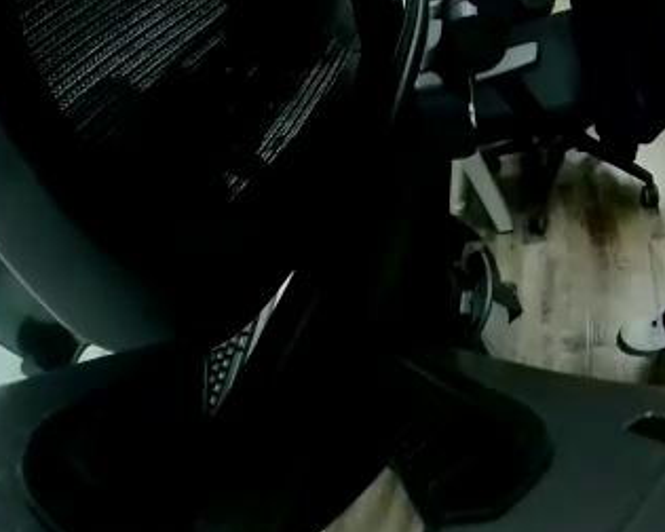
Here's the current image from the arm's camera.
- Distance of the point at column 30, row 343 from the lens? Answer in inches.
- The depth is 17.4in.
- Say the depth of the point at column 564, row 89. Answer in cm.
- 63.1cm or so.
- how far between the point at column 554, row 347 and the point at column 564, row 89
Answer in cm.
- Roughly 68.9cm in a straight line.
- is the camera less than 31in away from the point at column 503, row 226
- no
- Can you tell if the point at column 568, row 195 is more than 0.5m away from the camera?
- yes
